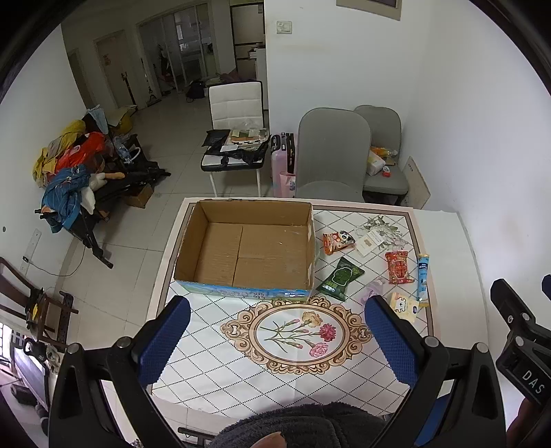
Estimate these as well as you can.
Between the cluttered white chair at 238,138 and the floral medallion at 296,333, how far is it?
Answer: 1347mm
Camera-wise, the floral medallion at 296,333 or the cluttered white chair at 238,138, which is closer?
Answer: the floral medallion
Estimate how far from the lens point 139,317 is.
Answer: 1162mm
